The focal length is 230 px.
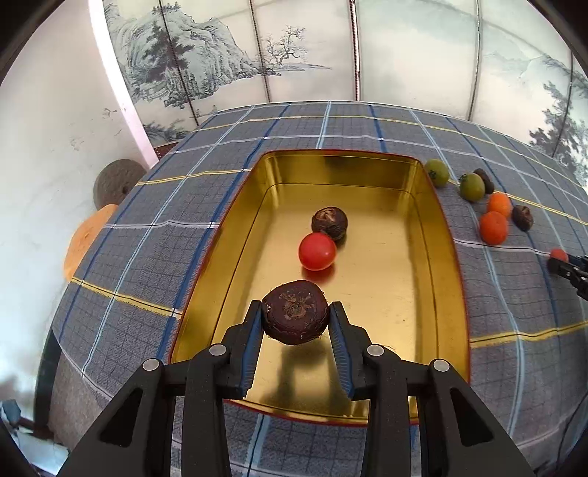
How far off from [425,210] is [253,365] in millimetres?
198

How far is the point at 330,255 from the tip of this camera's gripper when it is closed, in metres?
0.061

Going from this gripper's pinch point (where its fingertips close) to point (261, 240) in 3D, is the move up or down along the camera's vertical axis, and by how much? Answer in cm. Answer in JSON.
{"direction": "up", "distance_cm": 4.3}

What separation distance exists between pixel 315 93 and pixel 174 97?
2.846ft

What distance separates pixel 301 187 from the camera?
0.862 feet

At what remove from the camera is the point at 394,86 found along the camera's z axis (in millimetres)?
638

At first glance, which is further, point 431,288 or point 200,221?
point 200,221

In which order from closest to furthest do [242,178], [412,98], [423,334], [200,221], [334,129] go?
[423,334] → [200,221] → [242,178] → [334,129] → [412,98]

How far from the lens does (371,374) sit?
6.4cm

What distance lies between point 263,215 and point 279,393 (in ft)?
0.575

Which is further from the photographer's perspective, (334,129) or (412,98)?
(412,98)

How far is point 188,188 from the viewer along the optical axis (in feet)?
0.990

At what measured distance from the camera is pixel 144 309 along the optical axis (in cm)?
18.6

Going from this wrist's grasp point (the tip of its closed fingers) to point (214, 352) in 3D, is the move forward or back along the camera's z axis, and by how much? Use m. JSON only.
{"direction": "back", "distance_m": 0.059}

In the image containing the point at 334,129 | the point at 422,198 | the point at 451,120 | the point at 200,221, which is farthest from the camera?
the point at 451,120

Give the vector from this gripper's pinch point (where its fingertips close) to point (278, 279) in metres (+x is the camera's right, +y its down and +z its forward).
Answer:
(-0.014, -0.008, 0.062)

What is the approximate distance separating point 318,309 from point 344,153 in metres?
0.177

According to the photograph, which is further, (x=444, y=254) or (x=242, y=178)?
(x=242, y=178)

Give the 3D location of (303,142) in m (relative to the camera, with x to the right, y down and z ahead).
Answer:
(0.013, -0.172, 0.341)

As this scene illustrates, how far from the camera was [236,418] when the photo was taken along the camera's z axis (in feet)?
0.398

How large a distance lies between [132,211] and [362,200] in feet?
1.135

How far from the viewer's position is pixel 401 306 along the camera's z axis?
16.2 cm

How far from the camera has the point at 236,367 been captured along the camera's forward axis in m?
0.067

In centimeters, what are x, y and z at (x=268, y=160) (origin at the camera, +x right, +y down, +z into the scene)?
(-2.9, -9.8, 23.6)

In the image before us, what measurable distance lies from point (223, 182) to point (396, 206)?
0.748 feet

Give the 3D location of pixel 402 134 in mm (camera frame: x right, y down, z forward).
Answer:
(199, -211, 343)

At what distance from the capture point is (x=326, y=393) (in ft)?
0.430
